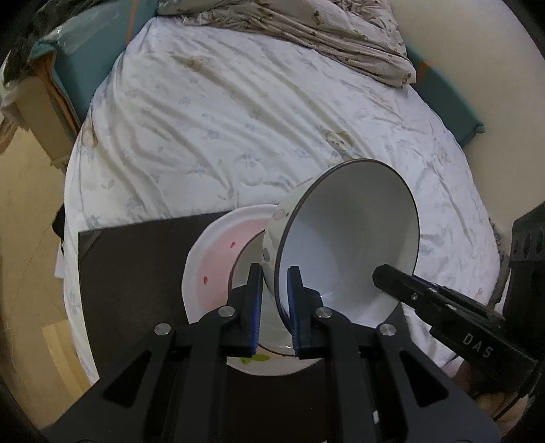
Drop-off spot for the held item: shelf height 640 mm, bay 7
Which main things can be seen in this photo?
A black gripper, a white cup or bowl, pink and white dishware, a dark board and a bed with a pale patterned sheet are in view.
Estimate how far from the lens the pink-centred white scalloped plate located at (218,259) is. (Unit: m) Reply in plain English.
I'd estimate 0.231 m.
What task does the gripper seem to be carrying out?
It seems to be lifting or placing a white cup or bowl above the dishware on the dark board.
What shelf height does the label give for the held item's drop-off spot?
The label gives a shelf height of 640 mm.
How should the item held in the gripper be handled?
Grip gently and lower it slowly.
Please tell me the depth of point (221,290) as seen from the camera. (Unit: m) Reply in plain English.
0.221 m.
